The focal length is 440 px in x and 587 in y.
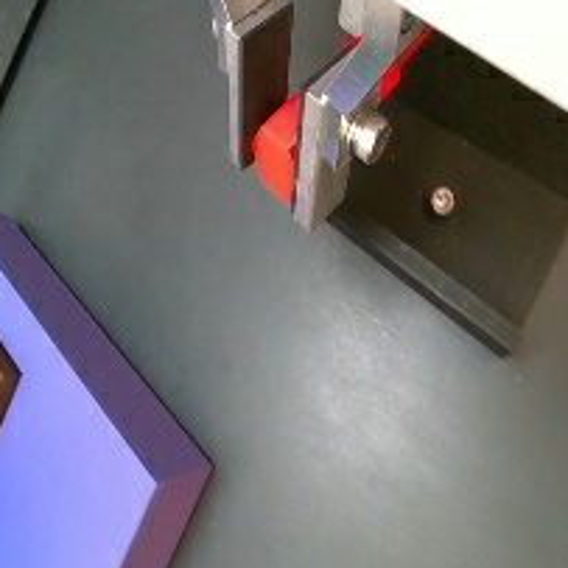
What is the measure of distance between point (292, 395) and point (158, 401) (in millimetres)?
81

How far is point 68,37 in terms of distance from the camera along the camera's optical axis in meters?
0.334

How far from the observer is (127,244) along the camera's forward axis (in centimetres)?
28.5

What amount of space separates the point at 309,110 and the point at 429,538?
157 millimetres

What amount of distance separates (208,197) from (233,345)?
7.1cm

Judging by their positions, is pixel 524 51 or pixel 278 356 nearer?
pixel 524 51

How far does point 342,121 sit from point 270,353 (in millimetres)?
142

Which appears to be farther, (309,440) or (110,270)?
(110,270)

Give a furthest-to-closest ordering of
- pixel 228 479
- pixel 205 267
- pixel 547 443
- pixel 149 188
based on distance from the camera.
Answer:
pixel 149 188, pixel 205 267, pixel 228 479, pixel 547 443

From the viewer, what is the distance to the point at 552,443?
18.9 cm

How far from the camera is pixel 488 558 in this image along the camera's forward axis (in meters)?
0.192

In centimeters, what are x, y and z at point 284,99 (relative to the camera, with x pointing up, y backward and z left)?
(5.0, -15.8, 0.0)

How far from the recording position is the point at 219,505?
0.786 ft

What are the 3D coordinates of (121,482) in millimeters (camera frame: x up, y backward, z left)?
(-69, -201, 75)

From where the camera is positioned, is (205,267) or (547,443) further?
(205,267)

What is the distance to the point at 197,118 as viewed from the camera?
0.906 ft

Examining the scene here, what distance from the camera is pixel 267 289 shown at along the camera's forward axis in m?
0.244

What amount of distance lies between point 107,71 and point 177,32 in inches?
2.47

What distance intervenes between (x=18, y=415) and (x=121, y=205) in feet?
0.383

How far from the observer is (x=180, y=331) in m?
0.262

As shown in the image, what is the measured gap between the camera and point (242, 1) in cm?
13.0

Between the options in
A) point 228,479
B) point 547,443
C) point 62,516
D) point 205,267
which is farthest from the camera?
point 205,267

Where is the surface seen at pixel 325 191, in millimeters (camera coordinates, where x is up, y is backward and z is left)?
(22, -138, -13)
